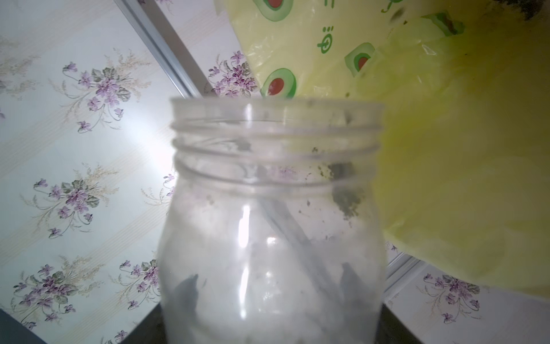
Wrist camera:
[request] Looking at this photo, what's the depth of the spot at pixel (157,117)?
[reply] Close to 39.6 centimeters.
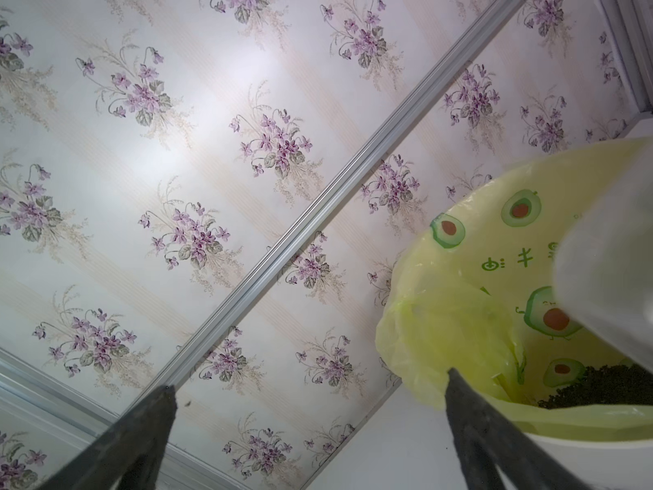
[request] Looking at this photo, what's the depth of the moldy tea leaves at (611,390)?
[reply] Close to 33.9 centimeters.
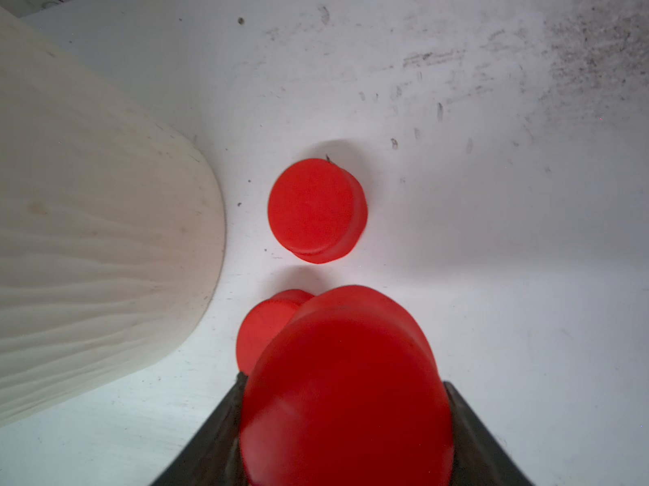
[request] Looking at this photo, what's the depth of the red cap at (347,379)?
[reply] Close to 7.5 centimeters.
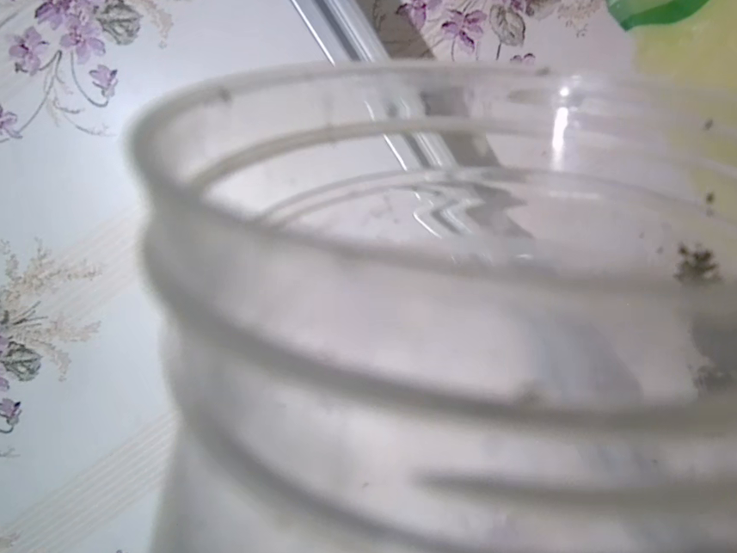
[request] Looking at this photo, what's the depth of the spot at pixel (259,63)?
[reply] Close to 39.2 centimeters.
